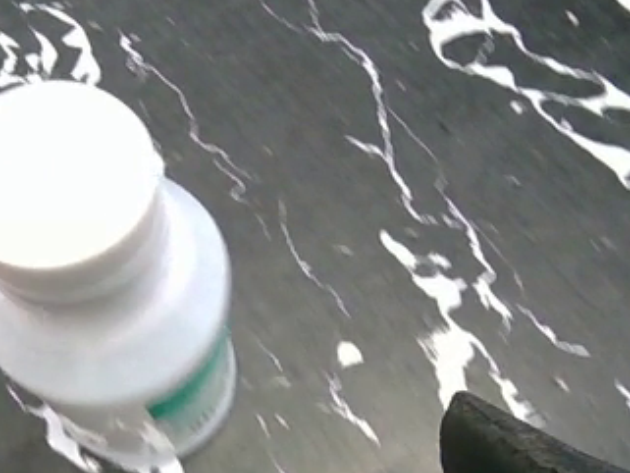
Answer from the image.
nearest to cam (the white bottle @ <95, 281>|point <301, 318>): the white bottle @ <95, 281>
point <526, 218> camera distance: 21.9 cm
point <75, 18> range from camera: 24.2 cm
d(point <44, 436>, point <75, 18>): 13.4 cm
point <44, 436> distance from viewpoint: 17.9 cm
